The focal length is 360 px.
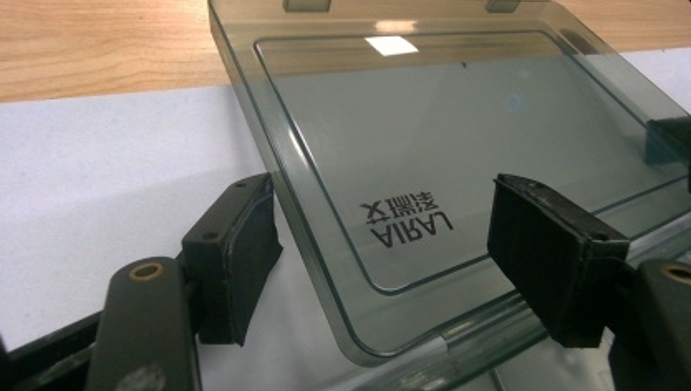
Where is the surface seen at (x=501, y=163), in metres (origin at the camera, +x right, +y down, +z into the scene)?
(0.062, -0.013, 0.142)

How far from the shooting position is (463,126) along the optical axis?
0.146 meters

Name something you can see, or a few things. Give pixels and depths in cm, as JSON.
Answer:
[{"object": "lid bore printed lettering", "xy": [405, 221], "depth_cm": 10.8}]

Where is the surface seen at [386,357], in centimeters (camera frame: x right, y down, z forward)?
(1.0, 3.9, 8.6)

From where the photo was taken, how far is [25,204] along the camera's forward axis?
0.293ft

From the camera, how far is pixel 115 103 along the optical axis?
0.353 feet

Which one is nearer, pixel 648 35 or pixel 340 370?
pixel 340 370

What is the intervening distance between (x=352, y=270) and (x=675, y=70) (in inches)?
11.59

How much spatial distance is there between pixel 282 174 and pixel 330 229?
21mm

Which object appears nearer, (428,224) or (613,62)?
(428,224)

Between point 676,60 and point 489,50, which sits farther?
point 676,60

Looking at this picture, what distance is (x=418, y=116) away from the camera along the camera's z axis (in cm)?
13.9

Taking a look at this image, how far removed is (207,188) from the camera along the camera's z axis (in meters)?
0.107

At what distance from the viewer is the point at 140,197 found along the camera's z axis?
9.9 centimetres

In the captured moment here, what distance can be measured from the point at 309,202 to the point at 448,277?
0.045 metres

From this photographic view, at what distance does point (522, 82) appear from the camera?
0.585 feet

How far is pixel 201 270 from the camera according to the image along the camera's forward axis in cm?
6.2

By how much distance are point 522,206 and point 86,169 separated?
113 mm
